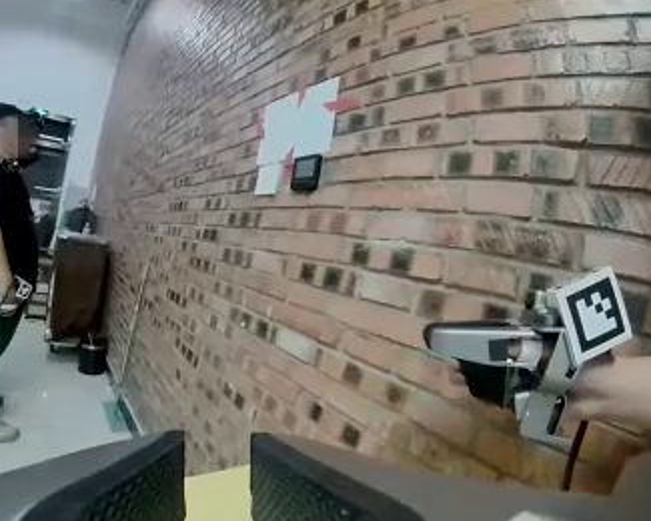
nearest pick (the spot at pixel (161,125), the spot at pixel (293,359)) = The spot at pixel (293,359).
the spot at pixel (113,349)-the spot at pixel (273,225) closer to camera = The spot at pixel (273,225).
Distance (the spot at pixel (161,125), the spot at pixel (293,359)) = 180.5cm.
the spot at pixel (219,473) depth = 49.8cm.
